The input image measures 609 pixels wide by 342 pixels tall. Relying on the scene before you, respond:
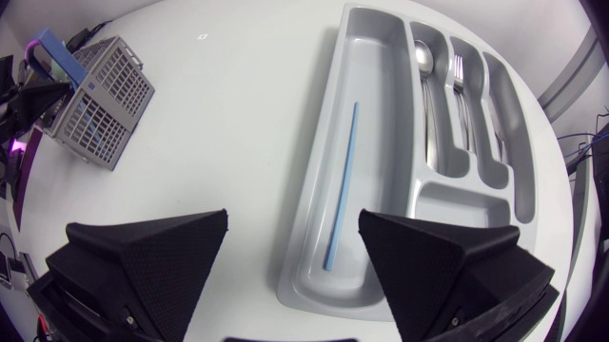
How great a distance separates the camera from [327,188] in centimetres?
19.8

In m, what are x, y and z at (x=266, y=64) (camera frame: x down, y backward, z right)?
(-0.130, -0.271, -0.039)

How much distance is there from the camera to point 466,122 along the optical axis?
214 millimetres

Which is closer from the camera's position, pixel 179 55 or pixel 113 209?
pixel 113 209

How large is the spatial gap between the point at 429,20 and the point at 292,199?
17.78 inches

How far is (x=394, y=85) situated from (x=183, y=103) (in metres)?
0.28

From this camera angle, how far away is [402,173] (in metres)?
0.17

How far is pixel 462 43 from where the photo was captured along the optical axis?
0.21m

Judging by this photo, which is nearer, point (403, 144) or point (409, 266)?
point (409, 266)

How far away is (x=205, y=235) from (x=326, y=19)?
0.37 m

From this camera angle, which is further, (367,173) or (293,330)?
(367,173)

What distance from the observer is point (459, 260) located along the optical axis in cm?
3.8

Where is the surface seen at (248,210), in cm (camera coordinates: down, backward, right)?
(4.7, -19.7, -4.4)

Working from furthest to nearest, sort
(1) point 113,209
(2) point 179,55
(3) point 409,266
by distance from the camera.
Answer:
(2) point 179,55 > (1) point 113,209 > (3) point 409,266

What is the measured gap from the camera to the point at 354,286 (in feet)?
0.53

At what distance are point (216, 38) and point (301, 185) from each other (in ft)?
0.96

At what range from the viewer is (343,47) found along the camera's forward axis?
0.20 meters

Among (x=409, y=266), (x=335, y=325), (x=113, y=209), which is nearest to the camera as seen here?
(x=409, y=266)

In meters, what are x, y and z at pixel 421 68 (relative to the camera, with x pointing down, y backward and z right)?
(-0.123, -0.237, 0.168)

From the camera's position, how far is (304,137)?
8.77 inches

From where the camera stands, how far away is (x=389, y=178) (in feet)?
0.64

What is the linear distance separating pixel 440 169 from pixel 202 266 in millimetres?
231

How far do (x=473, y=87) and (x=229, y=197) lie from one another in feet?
1.14
